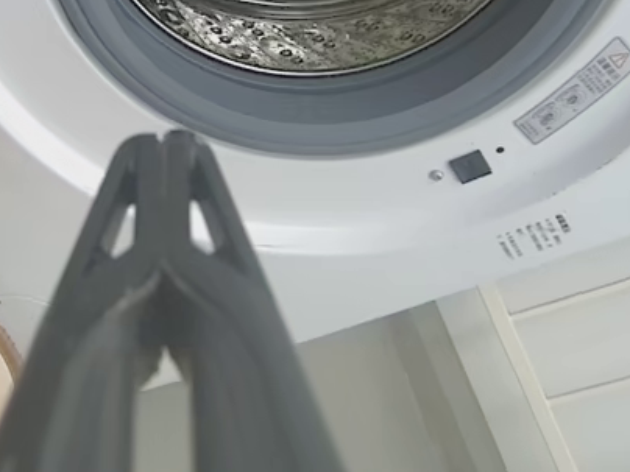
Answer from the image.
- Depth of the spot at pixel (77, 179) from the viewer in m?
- 0.53 metres.
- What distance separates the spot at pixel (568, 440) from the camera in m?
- 1.99 metres.
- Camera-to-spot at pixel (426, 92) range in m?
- 0.52 metres.
